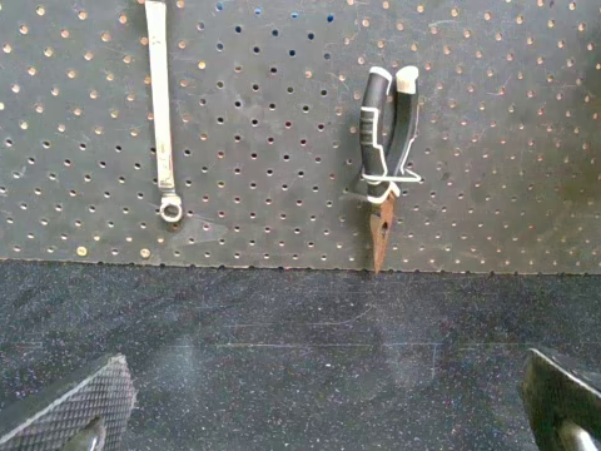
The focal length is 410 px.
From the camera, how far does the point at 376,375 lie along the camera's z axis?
277 mm

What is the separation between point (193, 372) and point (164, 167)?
0.510 ft

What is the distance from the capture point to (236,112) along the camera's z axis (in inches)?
12.22

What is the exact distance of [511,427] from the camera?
25.0 centimetres

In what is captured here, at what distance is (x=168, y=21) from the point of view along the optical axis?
0.925 ft

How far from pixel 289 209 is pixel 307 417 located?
6.50 inches

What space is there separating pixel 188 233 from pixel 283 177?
9.5 cm

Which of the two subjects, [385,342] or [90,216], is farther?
[90,216]

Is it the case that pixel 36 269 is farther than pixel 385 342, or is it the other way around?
pixel 36 269

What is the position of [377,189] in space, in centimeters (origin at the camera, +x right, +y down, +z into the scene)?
(6.0, -2.8, 31.4)

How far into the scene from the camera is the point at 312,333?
30.7 centimetres

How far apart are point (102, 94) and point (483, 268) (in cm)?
36.1

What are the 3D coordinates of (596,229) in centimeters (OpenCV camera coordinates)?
(28.5, 0.4, 37.5)

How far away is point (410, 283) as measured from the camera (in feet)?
1.204

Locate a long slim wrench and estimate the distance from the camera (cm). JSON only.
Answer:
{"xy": [159, 105], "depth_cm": 30.1}

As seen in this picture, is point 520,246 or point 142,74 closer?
point 142,74

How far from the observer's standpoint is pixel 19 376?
25.9cm

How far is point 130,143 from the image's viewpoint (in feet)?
1.034
